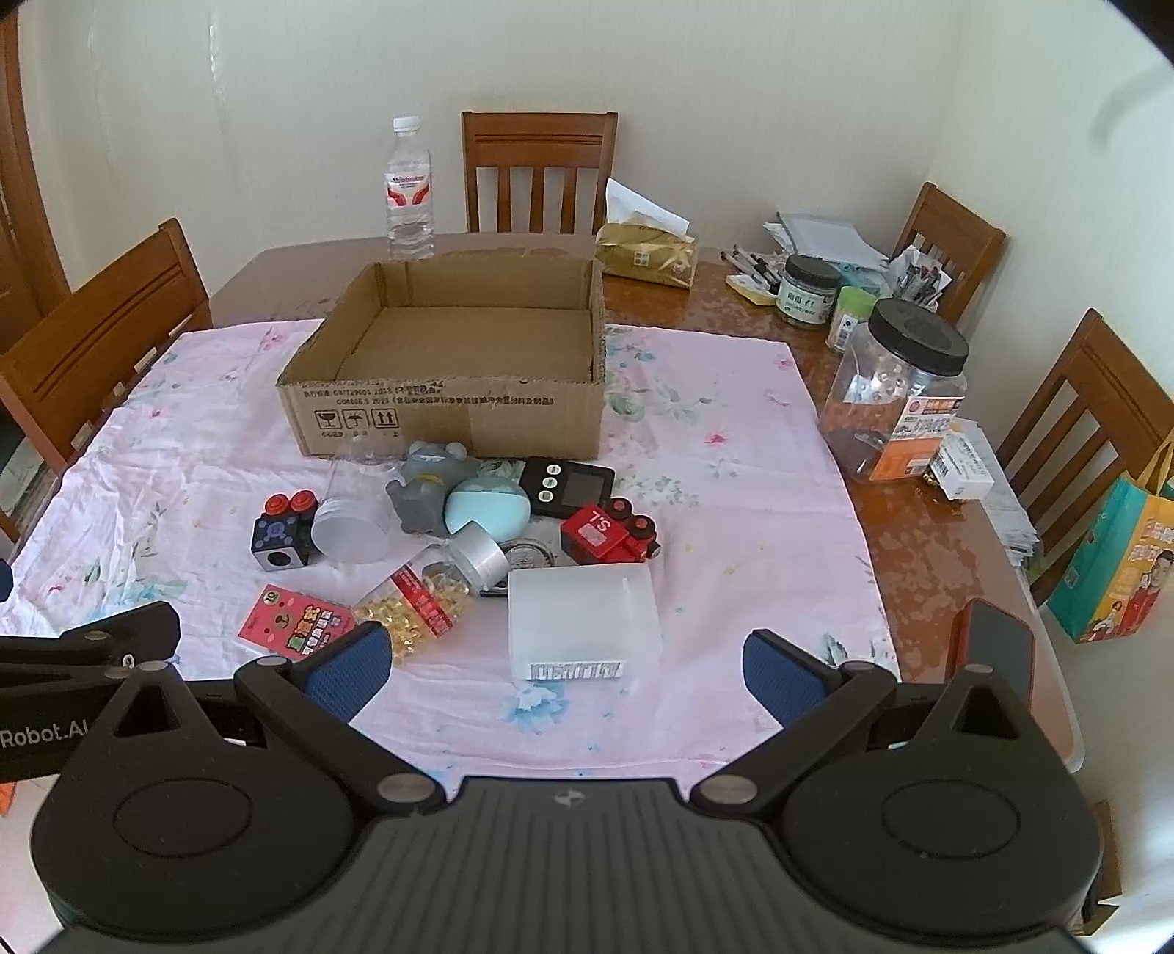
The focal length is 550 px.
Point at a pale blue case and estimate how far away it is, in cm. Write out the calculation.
Location: (489, 507)
Edges: (447, 498), (530, 516)
Span in the image = √((530 − 447)² + (516 − 498)²) = 85 px
Actual span ≈ 5.9 cm
Distance = focal length × actual span ÷ span in the image = 550 × 5.9 ÷ 85 = 38.2 cm
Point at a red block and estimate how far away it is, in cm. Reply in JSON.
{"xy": [610, 533], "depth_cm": 35.2}
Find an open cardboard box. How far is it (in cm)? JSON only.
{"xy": [448, 419], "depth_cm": 39.7}
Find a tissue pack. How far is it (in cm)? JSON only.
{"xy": [646, 254], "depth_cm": 64.3}
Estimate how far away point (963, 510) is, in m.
0.419
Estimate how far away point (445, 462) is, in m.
0.375
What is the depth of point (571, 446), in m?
0.416
